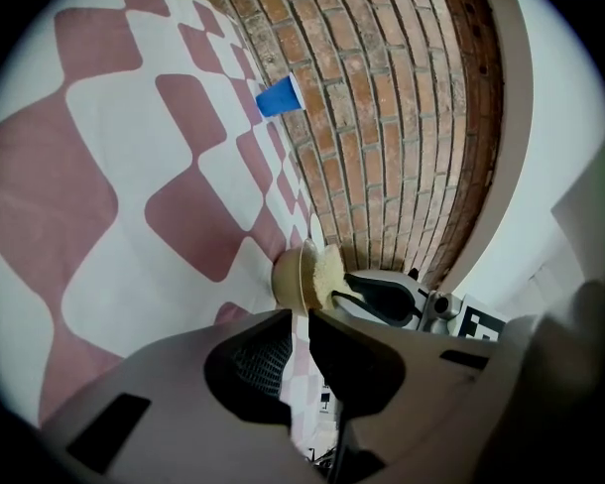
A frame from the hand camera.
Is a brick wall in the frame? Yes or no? yes
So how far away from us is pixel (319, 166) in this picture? 416 millimeters
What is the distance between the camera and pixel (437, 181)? 390 millimeters
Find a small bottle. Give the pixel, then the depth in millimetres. no small bottle in this image
